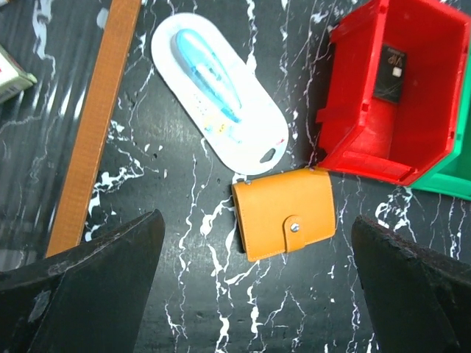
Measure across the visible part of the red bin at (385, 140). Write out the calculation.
Actual size: about 13.0 cm
Edges: (331, 78), (459, 99)
Size in the image = sqrt((459 - 331)^2 + (99 - 78)^2) = 130 px
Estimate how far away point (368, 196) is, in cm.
38.2
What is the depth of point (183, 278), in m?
0.31
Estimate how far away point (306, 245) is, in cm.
35.4
